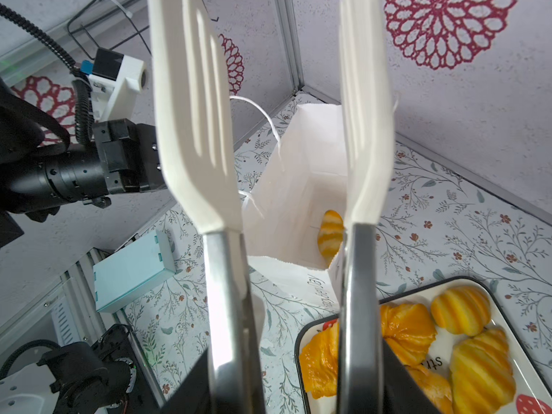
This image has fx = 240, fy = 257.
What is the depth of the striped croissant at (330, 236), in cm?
47.5
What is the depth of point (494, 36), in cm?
38.4
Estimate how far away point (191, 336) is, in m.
0.480
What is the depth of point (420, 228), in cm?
50.6
